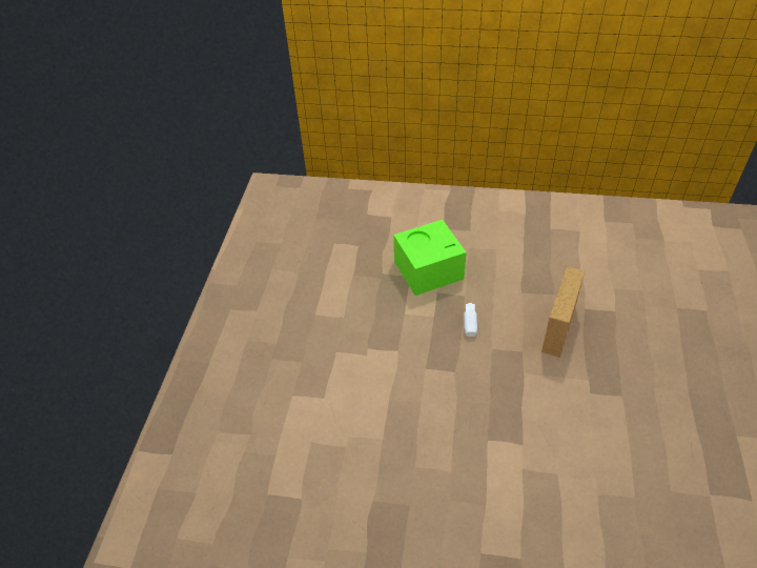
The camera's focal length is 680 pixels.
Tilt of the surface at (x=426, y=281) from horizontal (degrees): 90°
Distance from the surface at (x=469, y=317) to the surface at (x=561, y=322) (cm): 12 cm
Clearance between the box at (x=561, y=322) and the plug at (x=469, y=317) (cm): 8 cm
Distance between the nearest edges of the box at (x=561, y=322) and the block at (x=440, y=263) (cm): 13 cm
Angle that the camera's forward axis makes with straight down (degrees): 43°
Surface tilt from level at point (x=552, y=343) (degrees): 90°
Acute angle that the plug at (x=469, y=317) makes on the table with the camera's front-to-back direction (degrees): 6°
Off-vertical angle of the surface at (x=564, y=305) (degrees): 90°
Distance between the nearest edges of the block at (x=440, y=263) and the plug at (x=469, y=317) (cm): 5 cm
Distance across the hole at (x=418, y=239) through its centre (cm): 3 cm
